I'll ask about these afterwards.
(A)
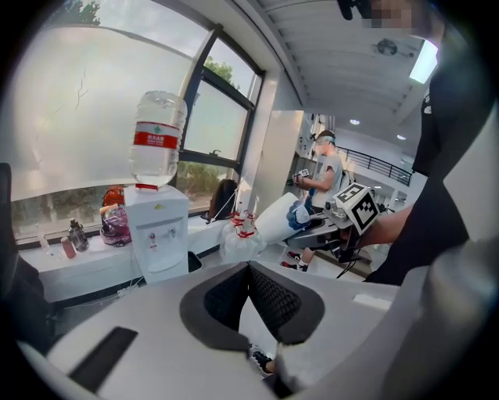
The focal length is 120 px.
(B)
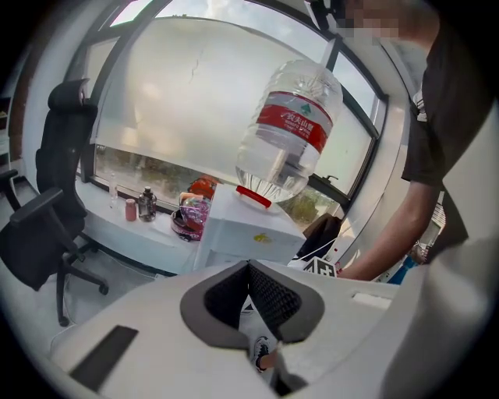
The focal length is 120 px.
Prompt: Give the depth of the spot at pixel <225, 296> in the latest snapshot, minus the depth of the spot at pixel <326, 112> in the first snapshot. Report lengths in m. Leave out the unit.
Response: -1.83

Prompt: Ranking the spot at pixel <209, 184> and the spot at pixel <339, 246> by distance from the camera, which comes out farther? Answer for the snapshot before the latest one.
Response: spot at pixel <209, 184>

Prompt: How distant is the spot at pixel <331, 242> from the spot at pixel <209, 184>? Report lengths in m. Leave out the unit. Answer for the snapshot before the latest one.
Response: 1.46

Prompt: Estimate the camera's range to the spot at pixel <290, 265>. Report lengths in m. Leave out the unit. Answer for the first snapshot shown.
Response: 1.36

